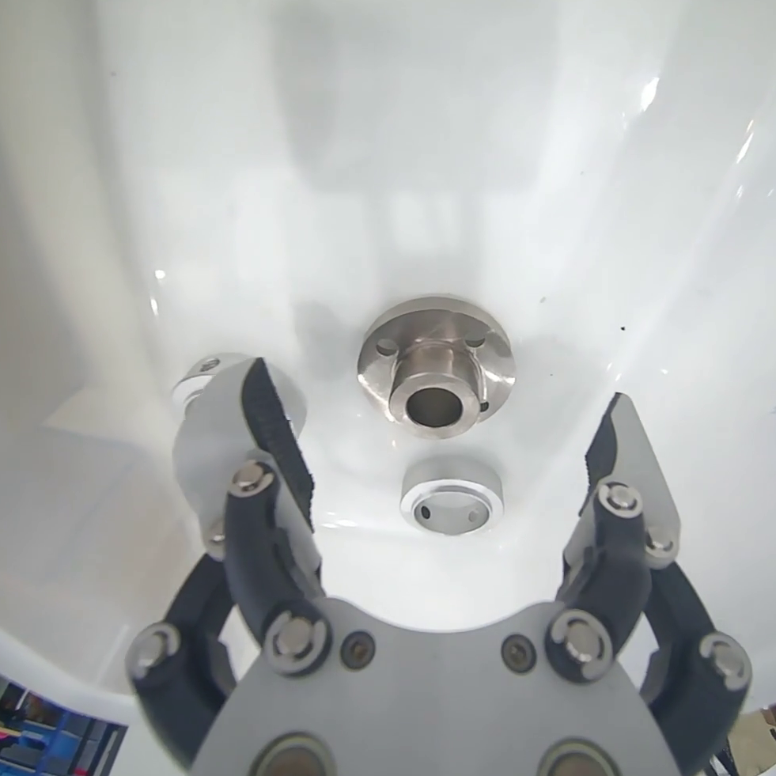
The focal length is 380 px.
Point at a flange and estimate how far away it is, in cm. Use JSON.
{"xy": [437, 362], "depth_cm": 11.8}
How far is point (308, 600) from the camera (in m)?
0.066
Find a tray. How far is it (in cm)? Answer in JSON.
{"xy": [418, 124], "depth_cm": 9.6}
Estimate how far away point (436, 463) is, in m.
0.172
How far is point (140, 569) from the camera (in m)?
0.164
